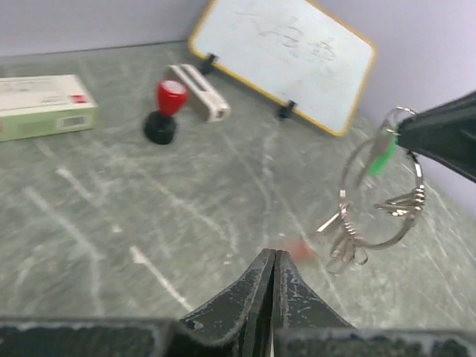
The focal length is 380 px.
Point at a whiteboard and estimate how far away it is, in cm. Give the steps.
Position in the image: (270, 39)
Edge pixels: (210, 3), (362, 90)
Size in pixels = √((362 − 210)² + (90 − 3)²) = 175 px
Actual size ≈ 29.9 cm
Distance from the camera = focal length × actual size / size in pixels = 380 × 29.9 / 175 = 64.9 cm
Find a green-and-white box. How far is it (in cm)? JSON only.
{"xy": [27, 107], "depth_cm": 36.3}
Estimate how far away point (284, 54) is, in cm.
64.0
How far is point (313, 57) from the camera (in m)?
0.660
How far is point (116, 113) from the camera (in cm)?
46.7
